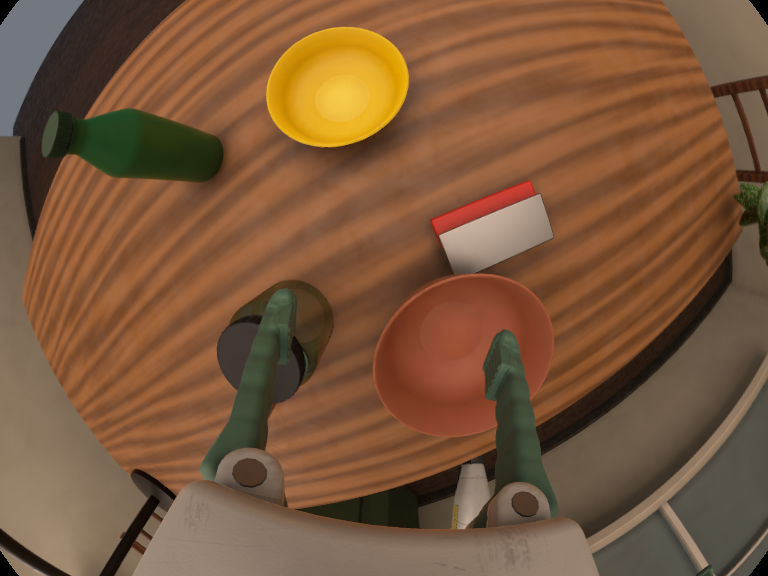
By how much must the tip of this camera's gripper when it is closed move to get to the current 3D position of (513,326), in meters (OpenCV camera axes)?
(0.142, 0.016, 0.122)

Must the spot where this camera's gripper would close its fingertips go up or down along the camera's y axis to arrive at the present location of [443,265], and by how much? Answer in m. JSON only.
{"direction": "up", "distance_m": 0.054}

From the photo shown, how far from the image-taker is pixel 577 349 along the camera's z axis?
33.8cm

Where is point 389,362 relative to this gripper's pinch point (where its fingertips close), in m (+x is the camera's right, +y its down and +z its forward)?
(-0.001, 0.052, 0.119)

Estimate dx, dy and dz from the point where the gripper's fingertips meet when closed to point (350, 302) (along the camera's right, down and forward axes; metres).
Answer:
(-0.046, -0.011, 0.150)

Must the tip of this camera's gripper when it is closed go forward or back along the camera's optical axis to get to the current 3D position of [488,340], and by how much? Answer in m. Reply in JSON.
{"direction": "forward", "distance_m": 0.147}

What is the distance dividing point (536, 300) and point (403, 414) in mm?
173

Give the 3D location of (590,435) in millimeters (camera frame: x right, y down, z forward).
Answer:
(1377, 983, 1329)

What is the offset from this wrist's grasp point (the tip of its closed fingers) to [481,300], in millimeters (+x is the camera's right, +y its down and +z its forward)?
(104, -14, 130)

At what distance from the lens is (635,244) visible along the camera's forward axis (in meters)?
0.294

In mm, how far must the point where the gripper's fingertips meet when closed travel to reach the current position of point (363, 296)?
152

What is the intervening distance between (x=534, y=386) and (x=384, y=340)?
16.9 centimetres

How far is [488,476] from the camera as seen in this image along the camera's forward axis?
4.832 ft

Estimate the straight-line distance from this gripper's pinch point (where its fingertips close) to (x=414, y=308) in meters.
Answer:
0.131

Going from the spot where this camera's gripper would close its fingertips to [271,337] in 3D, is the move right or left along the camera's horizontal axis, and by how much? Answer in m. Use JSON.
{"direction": "left", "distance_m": 0.059}

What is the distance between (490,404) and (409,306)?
15.0 cm

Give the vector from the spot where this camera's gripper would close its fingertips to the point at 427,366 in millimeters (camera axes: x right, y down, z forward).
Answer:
(46, 67, 154)

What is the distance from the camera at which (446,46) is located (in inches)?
9.42

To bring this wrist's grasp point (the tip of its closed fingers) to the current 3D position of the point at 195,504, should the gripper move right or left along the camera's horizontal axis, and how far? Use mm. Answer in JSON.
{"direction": "left", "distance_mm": 44}

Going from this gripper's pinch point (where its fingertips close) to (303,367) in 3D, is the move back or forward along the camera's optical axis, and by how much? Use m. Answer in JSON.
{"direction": "forward", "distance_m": 0.052}
